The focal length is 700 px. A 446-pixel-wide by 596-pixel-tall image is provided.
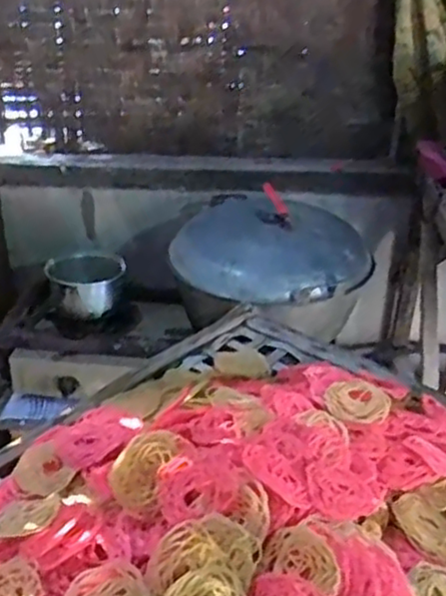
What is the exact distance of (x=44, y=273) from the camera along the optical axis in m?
1.61

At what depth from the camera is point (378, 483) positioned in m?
0.65

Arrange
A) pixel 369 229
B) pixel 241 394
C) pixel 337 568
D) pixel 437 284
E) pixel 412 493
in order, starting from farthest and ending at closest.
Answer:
pixel 369 229
pixel 437 284
pixel 241 394
pixel 412 493
pixel 337 568

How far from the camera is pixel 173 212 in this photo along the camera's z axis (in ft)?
5.65

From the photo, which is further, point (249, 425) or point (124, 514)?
point (249, 425)

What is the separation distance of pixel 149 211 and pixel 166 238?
0.09 meters

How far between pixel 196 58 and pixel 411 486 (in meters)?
1.32

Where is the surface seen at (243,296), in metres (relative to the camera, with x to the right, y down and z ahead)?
(0.040, -0.004, 1.343)

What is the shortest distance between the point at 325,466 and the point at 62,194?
4.513 feet

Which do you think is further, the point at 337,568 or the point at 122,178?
the point at 122,178

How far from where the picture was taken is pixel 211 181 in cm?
165.6

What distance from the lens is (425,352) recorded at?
1.72 metres

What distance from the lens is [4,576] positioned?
547mm

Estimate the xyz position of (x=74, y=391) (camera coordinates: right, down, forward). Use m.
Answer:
(-0.327, 0.206, 1.532)

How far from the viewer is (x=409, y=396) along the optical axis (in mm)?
808

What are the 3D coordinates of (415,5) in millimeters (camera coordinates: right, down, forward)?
(404, -614, 1496)

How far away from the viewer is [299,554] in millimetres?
528

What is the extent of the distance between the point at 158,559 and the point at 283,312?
86.5 cm

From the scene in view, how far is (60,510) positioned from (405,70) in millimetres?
1289

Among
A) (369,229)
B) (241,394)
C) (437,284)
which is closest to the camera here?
(241,394)

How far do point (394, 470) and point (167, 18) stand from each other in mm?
1321

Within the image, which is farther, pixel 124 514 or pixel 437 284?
pixel 437 284

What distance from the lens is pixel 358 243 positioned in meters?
1.43
